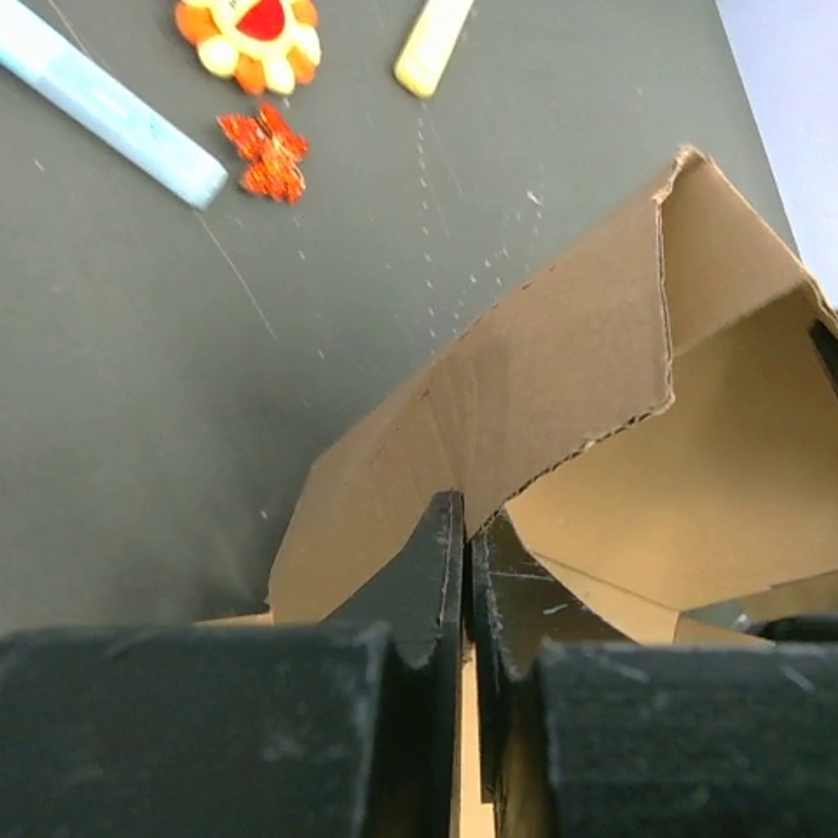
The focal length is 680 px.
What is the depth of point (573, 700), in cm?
3.2
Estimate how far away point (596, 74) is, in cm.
48.4
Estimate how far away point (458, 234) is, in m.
0.381
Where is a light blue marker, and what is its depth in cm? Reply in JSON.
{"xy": [28, 60], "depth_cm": 25.0}
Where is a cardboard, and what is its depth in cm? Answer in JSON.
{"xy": [641, 400], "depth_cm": 10.4}
